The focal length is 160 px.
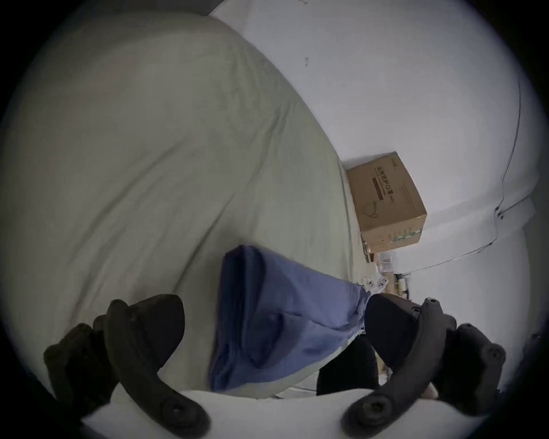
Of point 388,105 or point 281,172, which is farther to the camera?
point 388,105

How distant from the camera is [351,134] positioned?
0.981 metres

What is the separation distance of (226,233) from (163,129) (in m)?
0.167

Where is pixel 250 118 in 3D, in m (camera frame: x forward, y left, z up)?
(0.350, 0.060, 0.252)

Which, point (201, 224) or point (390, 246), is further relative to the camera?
point (390, 246)

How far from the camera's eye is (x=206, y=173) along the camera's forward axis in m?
0.203

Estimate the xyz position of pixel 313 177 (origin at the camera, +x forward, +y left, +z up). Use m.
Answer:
(0.561, -0.139, 0.154)

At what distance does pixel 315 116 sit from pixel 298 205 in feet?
2.790

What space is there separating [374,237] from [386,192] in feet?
1.095

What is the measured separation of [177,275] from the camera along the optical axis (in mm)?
134

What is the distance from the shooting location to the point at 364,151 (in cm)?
108.8

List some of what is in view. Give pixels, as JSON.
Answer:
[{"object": "shirt", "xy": [276, 314]}]

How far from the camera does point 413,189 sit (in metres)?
0.839

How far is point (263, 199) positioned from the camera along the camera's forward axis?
284mm

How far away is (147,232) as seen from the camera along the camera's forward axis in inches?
4.89

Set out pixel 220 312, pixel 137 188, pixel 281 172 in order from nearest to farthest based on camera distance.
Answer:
pixel 137 188 < pixel 220 312 < pixel 281 172

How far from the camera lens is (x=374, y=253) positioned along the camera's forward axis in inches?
46.85

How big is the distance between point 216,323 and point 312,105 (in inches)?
44.36
